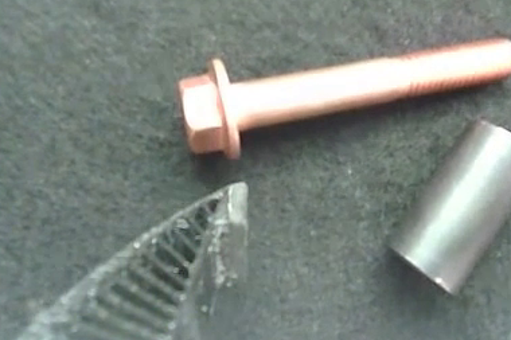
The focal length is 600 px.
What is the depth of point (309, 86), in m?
0.15
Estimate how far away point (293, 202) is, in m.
0.15
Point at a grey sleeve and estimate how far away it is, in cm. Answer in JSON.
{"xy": [464, 204], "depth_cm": 13.7}
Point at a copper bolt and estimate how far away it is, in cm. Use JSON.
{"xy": [343, 92], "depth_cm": 14.7}
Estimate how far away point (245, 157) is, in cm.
15.4
